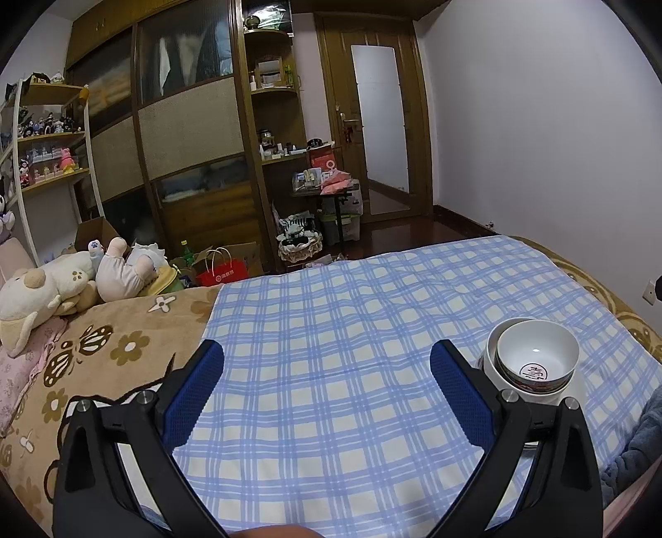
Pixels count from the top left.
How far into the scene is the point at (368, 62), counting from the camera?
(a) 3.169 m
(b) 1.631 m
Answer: (b)
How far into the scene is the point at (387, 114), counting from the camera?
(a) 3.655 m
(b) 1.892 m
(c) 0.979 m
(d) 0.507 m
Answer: (b)
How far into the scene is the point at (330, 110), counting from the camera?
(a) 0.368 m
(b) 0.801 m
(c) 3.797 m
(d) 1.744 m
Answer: (d)
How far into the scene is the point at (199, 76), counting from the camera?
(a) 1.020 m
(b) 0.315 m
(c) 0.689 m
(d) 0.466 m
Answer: (a)
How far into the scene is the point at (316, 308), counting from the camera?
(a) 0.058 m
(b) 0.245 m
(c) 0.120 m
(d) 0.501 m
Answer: (d)
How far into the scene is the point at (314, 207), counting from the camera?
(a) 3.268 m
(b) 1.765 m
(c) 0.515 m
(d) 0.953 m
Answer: (b)
